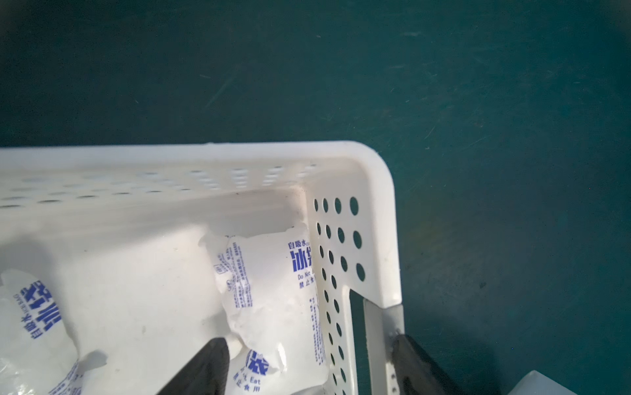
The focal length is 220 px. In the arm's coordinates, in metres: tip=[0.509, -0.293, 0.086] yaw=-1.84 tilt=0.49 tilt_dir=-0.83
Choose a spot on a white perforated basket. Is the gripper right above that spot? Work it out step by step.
White perforated basket: at (108, 214)
Spot straight below the gripper: (296, 300)
Error right in the image: about -0.104 m
Error up in the image: about 0.047 m
Image right, in the arm's axes = (cos(yaw), sin(yaw)) = (cos(-1.84), sin(-1.84)) = (-0.266, -0.964)
Image up, in the arm's axes = (-sin(yaw), cos(yaw)) = (0.964, -0.266)
Move = error right * image right + error up * image up = -0.104 * (-0.266, -0.964) + 0.047 * (0.964, -0.266) = (0.073, 0.088) m
Goal = tip + move = (0.509, -0.293) + (0.073, 0.088) = (0.582, -0.205) m
Distance to move = sqrt(0.073^2 + 0.088^2) = 0.114 m
Lined up (within 0.02 m)? 0.114 >= 0.02, so no
